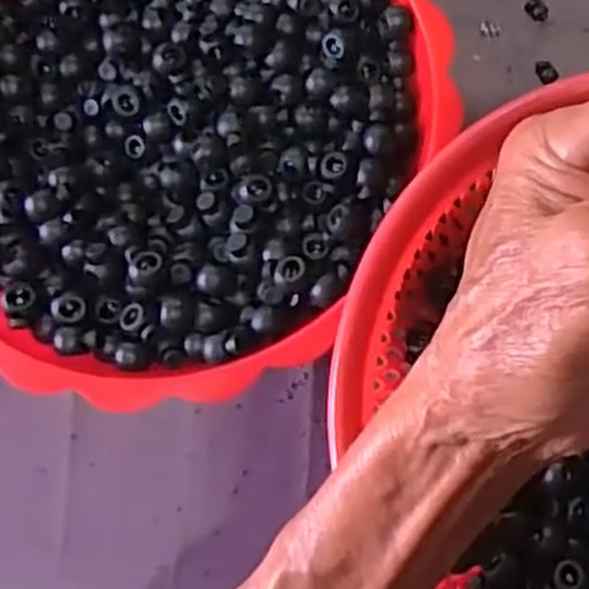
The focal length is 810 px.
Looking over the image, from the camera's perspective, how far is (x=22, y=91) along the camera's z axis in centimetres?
38.5

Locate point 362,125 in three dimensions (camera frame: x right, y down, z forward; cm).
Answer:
(3.0, -7.6, 35.5)

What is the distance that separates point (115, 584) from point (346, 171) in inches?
8.37

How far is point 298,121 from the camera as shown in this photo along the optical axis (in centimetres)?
36.1

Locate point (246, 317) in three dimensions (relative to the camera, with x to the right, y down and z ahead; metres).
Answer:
(-0.019, 0.008, 0.345)

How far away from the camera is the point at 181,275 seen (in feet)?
1.133

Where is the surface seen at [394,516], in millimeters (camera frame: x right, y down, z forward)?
(28, 59, 224)

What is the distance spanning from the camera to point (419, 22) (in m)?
0.341

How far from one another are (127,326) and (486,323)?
0.636ft

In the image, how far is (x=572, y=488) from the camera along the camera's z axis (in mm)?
311

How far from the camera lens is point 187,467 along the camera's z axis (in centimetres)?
40.0

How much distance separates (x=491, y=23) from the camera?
0.404m

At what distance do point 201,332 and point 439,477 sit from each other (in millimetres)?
154

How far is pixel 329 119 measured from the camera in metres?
0.362

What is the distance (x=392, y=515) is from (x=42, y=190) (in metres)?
0.213

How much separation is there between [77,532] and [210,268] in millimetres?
147

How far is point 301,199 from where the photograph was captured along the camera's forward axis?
360 mm

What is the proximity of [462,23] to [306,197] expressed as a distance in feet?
0.443
